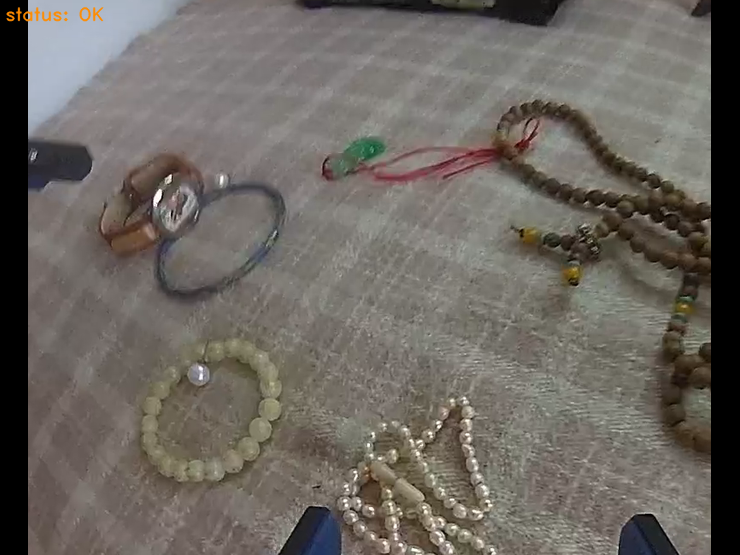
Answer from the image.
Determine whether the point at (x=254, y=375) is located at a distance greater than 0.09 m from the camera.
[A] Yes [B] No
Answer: [A] Yes
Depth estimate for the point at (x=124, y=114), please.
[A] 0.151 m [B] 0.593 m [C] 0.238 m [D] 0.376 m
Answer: [D] 0.376 m
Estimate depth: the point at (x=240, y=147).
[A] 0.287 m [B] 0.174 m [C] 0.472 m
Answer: [A] 0.287 m
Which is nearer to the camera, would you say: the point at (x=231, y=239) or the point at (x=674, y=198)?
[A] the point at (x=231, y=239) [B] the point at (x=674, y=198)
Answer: [B] the point at (x=674, y=198)
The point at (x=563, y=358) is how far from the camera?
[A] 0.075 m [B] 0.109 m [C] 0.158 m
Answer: [C] 0.158 m
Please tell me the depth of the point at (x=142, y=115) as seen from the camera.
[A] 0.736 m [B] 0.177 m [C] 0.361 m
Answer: [C] 0.361 m
